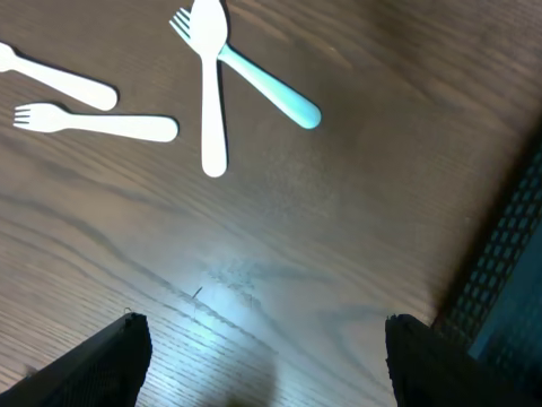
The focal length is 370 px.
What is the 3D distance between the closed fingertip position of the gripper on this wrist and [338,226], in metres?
0.245

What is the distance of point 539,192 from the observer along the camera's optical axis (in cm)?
27.2

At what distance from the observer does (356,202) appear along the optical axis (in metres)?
0.331

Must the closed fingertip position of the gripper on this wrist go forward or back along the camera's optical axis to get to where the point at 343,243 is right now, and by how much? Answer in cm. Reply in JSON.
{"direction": "forward", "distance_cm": 23.6}

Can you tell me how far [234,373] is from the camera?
33.6cm

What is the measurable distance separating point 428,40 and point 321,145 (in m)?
0.134

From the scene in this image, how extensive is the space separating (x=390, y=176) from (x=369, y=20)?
0.465 feet

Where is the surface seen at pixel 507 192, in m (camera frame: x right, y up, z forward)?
(0.207, 0.009, 0.323)

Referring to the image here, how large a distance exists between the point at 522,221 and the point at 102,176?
353 millimetres

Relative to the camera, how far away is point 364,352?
1.085 feet

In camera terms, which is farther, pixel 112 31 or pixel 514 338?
pixel 112 31

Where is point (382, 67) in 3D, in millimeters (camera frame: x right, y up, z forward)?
(100, 122, 331)

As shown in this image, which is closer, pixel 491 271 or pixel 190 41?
pixel 491 271

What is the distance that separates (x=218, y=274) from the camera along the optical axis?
33.6cm

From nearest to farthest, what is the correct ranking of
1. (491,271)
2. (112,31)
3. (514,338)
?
1. (491,271)
2. (514,338)
3. (112,31)

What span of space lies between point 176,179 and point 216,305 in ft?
0.400

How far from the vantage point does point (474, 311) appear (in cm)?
27.5

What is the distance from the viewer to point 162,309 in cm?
33.8

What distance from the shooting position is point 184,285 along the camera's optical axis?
1.107ft

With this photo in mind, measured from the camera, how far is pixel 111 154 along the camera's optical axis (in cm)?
33.9

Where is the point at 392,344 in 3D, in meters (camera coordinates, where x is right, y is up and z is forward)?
(0.031, -0.036, 0.095)

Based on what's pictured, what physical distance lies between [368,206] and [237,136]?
0.134 meters

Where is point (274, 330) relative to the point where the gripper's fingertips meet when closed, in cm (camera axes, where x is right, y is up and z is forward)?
(0.6, -8.2, 23.9)

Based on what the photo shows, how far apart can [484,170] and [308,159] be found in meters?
0.156

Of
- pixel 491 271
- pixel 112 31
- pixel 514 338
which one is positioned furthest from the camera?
pixel 112 31

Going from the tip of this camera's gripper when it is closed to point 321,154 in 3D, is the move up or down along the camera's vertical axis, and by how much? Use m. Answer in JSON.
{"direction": "up", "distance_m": 0.078}

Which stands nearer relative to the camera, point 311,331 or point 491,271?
point 491,271
